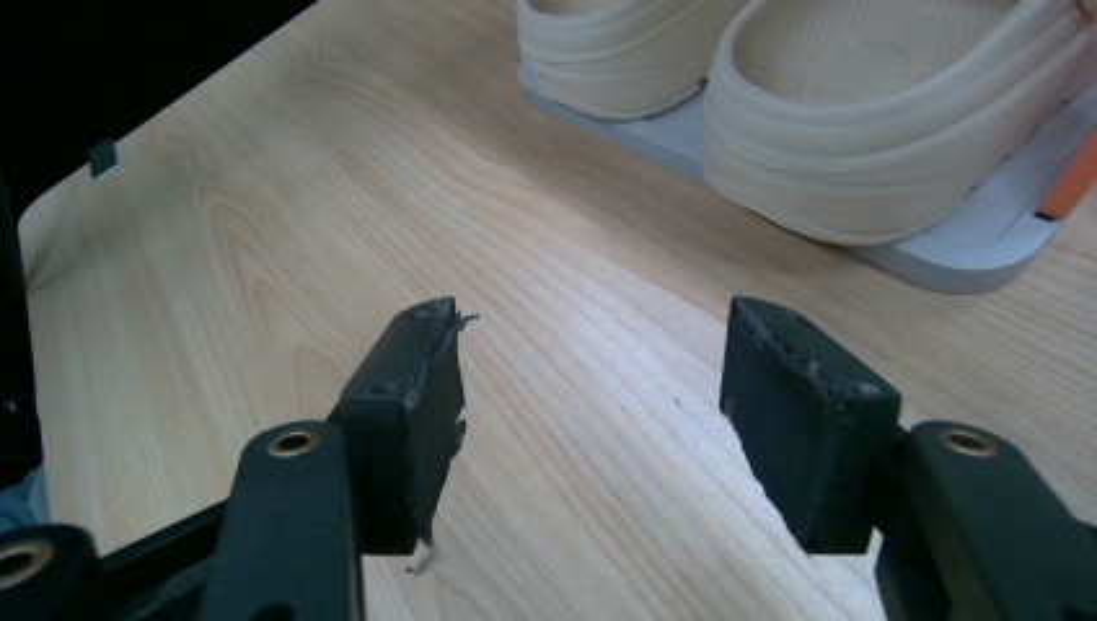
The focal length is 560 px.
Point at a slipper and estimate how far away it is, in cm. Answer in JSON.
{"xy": [968, 73], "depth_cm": 14.4}
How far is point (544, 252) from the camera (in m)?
0.239
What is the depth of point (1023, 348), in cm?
16.3
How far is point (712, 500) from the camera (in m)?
0.166
